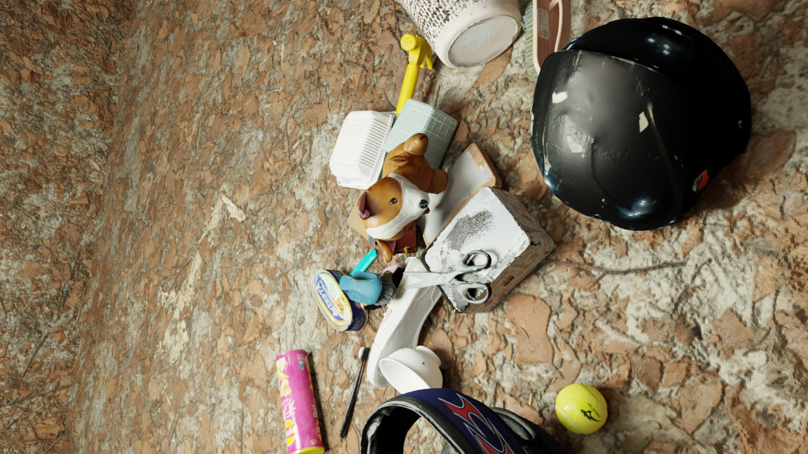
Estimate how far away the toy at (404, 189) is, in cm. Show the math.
Edge pixels: (426, 135), (360, 234)
True span ≈ 19.5 cm
Span in pixels = √((426 - 360)² + (234 - 135)²) = 119 px
Focal length ≈ 580 px
Distance from the camera = focal length × true span / span in pixels = 580 × 19.5 / 119 = 95.0 cm
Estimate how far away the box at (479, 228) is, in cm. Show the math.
Edge pixels: (449, 168), (531, 272)
True span ≈ 21.8 cm
Span in pixels = √((531 - 449)² + (272 - 168)²) = 132 px
Distance from the camera = focal length × true span / span in pixels = 580 × 21.8 / 132 = 95.8 cm
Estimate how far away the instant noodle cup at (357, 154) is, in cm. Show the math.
Edge pixels: (369, 110), (349, 188)
True span ≈ 16.9 cm
Span in pixels = √((369 - 349)² + (188 - 110)²) = 81 px
Distance from the camera = focal length × true span / span in pixels = 580 × 16.9 / 81 = 121.0 cm
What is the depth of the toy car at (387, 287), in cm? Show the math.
Edge pixels: (398, 262), (371, 310)
True span ≈ 10.2 cm
Span in pixels = √((398 - 371)² + (310 - 262)²) = 55 px
Distance from the camera = focal length × true span / span in pixels = 580 × 10.2 / 55 = 107.6 cm
